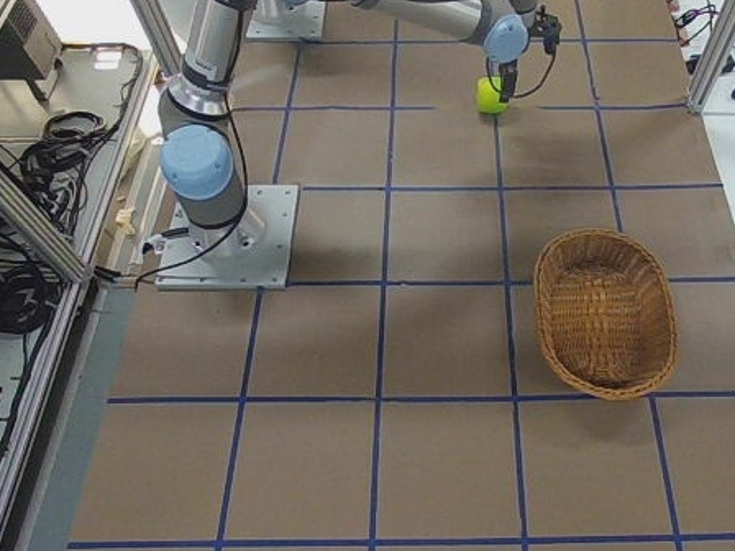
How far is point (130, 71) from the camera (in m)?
2.450
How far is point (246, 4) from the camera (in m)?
0.954
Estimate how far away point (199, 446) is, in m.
1.022
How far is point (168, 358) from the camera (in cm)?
110.1
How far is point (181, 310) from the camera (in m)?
1.152
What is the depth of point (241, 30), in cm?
99.3
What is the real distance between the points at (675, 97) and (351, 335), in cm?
95.2
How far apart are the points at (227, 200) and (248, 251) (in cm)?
13.5
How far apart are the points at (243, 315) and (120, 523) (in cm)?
40.2
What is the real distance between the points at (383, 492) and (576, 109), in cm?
97.1
